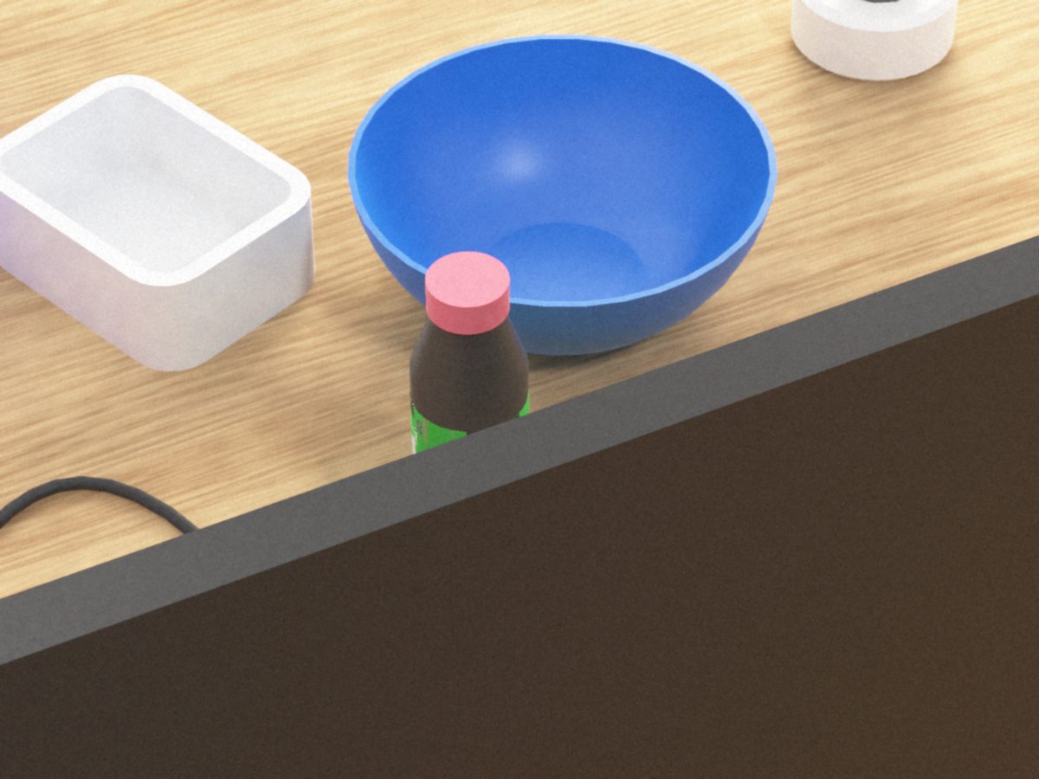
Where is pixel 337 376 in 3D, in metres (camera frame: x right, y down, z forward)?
(-0.074, -0.005, 1.314)

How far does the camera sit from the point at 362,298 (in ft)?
4.427

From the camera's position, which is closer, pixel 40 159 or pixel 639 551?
pixel 639 551

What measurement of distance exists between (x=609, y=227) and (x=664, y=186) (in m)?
0.029

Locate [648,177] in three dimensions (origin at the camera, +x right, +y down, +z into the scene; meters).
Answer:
(0.055, -0.090, 1.378)

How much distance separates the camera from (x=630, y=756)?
0.898 m

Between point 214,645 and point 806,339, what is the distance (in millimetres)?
174

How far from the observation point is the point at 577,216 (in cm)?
138.0

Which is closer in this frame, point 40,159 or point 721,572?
point 721,572

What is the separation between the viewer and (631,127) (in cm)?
138.1

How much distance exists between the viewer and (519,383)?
1.173m

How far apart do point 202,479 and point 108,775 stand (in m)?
0.475

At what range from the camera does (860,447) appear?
2.815ft

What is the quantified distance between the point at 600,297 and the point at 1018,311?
500 millimetres

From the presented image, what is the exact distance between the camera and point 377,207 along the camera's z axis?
1.331 m

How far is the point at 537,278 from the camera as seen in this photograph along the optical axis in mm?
1352

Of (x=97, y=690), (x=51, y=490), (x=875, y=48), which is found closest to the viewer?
(x=97, y=690)

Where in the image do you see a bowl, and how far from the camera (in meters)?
(567, 183), 1.386 meters
